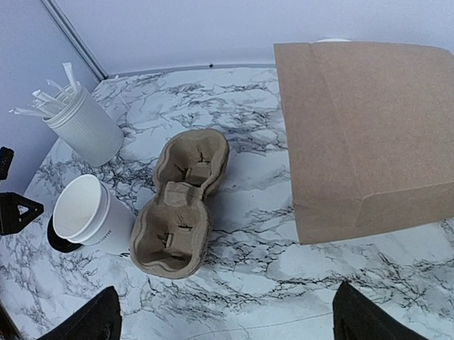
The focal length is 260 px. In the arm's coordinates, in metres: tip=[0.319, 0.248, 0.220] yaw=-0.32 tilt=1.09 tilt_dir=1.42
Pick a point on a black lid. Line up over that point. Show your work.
Black lid: at (60, 244)
Spot straight below the gripper: (281, 320)
Offset right in the picture ≈ -0.377 m
Offset up in the picture ≈ 0.113 m
Picture right, in the arm's axes = (cos(yaw), sin(yaw)) = (cos(-0.32), sin(-0.32)) = (0.949, -0.315)
Picture up, in the arm's axes = (-sin(yaw), cos(yaw)) = (0.315, 0.949)
Move = offset right · picture right + offset up · picture up = -0.377 · (0.949, -0.315) + 0.113 · (0.315, 0.949) = (-0.322, 0.226) m
Target = tip + move = (0.319, 0.248) + (-0.322, 0.226) = (-0.003, 0.474) m
Distance to move = √((-0.322)² + 0.226²) = 0.393 m
Lined up already (within 0.02 m)? 0.393 ≥ 0.02, so no
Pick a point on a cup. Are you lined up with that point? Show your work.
Cup: at (90, 216)
Spot straight below the gripper: (281, 320)
Offset right in the picture ≈ -0.203 m
Offset up in the picture ≈ 0.109 m
Picture right, in the arm's axes = (cos(yaw), sin(yaw)) = (cos(-0.32), sin(-0.32)) = (0.949, -0.315)
Picture up, in the arm's axes = (-sin(yaw), cos(yaw)) = (0.315, 0.949)
Move = offset right · picture right + offset up · picture up = -0.203 · (0.949, -0.315) + 0.109 · (0.315, 0.949) = (-0.158, 0.167) m
Target = tip + move = (0.319, 0.248) + (-0.158, 0.167) = (0.161, 0.415) m
Distance to move = √((-0.158)² + 0.167²) = 0.230 m
Lined up (within 0.02 m)? 0.230 ≥ 0.02, so no
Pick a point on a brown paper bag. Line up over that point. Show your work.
Brown paper bag: at (378, 112)
Spot straight below the gripper: (281, 320)
Offset right in the picture ≈ 0.135 m
Offset up in the picture ≈ 0.168 m
Picture right, in the arm's axes = (cos(yaw), sin(yaw)) = (cos(-0.32), sin(-0.32)) = (0.949, -0.315)
Picture up, in the arm's axes = (-sin(yaw), cos(yaw)) = (0.315, 0.949)
Move = offset right · picture right + offset up · picture up = 0.135 · (0.949, -0.315) + 0.168 · (0.315, 0.949) = (0.181, 0.117) m
Target = tip + move = (0.319, 0.248) + (0.181, 0.117) = (0.500, 0.365) m
Distance to move = √(0.181² + 0.117²) = 0.216 m
Lined up already (within 0.02 m)? 0.216 ≥ 0.02, so no
